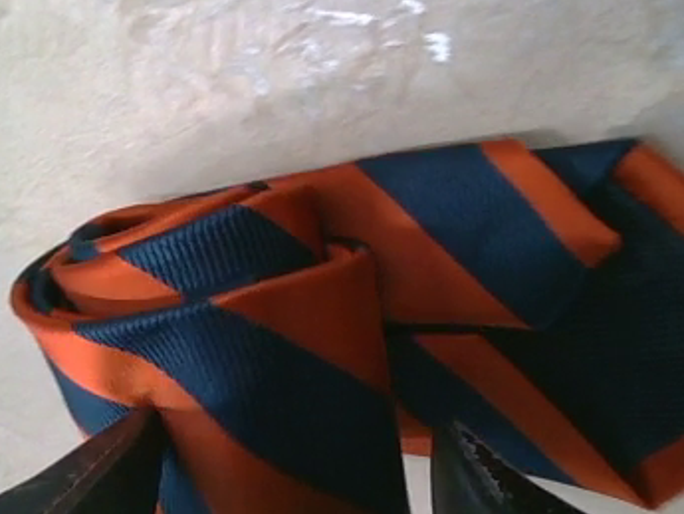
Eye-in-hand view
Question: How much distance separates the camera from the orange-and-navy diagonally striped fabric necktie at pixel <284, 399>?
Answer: 12.9 cm, roughly.

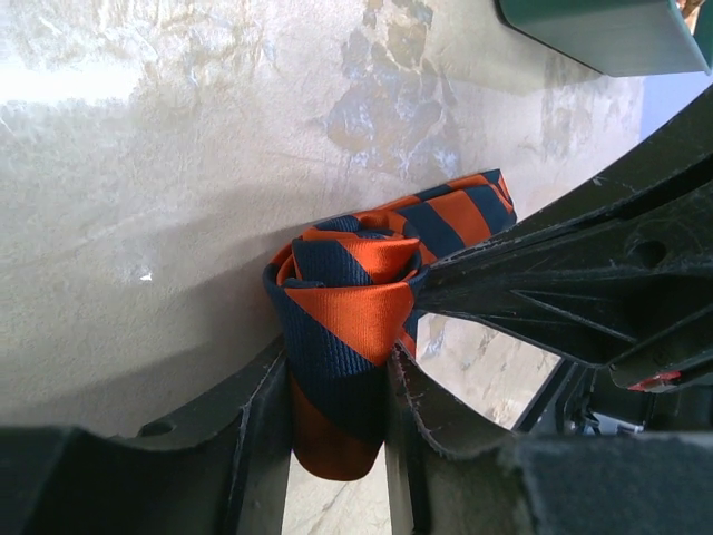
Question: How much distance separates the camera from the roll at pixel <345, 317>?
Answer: 10.9 cm, roughly.

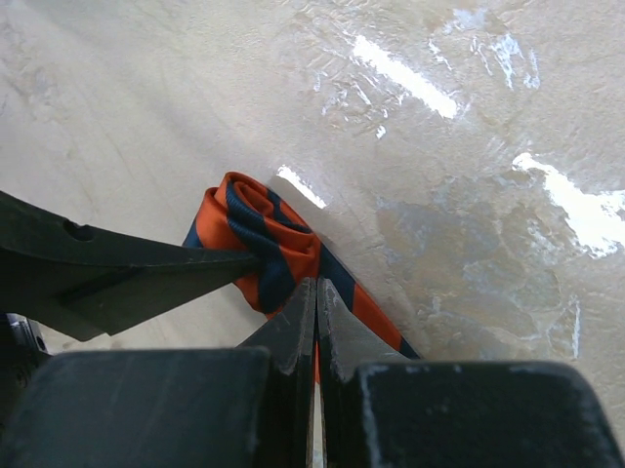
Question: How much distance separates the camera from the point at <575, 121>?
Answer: 14.2 cm, roughly.

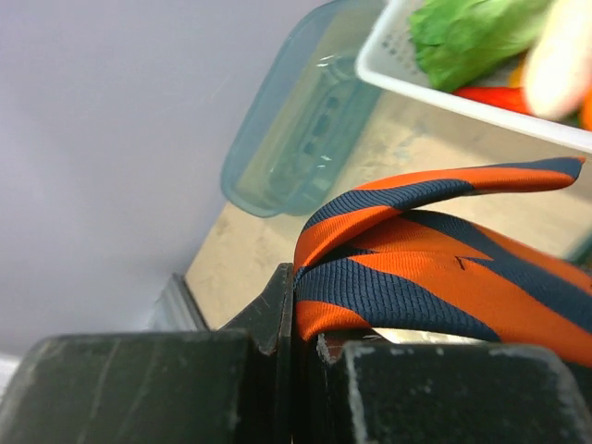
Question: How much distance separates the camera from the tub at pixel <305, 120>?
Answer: 65.2 cm, roughly.

